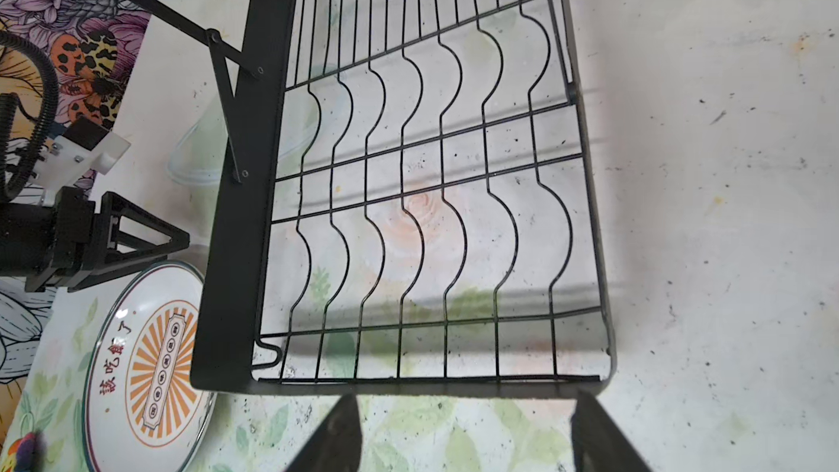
teleop check: sideways distance from claw to the dish rack at <407, 253> (mm)?
Approximately 41 mm left.
How far into the scene is the dish rack at <407, 253>, counting from the camera (mm)?
307 mm.
